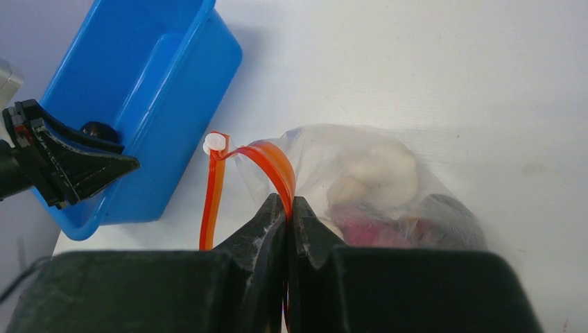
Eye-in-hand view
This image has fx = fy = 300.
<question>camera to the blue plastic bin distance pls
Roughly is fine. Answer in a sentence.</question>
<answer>I'd estimate 23 in.</answer>
